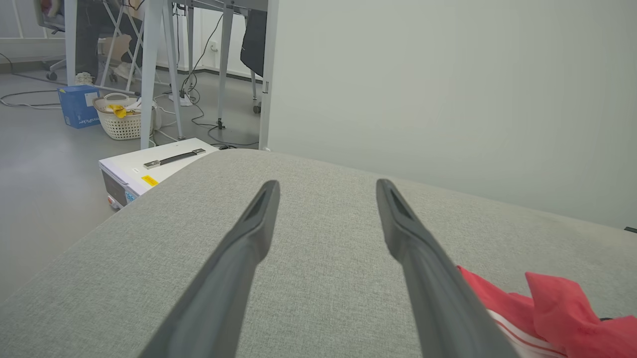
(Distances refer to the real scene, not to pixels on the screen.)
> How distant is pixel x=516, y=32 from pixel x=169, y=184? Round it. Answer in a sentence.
The 3D distance between pixel x=169, y=184 and pixel x=516, y=32 comes to 29 inches.
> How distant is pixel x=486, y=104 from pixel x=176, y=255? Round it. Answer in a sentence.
The 3D distance between pixel x=176, y=255 and pixel x=486, y=104 comes to 27 inches.
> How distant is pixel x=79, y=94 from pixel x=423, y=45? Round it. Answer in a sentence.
The 3D distance between pixel x=423, y=45 and pixel x=79, y=94 comes to 56 inches.
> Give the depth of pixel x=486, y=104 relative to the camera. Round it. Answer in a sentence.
The range from the camera to pixel x=486, y=104 is 22 inches.
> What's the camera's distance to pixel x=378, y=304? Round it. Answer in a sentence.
The estimated depth of pixel x=378, y=304 from the camera is 9 inches.
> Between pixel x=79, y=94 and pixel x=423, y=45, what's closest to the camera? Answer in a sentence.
In the depth comparison of pixel x=79, y=94 and pixel x=423, y=45, the closer one is pixel x=423, y=45.
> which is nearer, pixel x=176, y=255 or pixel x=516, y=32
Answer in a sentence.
Out of pixel x=176, y=255 and pixel x=516, y=32, closest to the camera is pixel x=176, y=255.
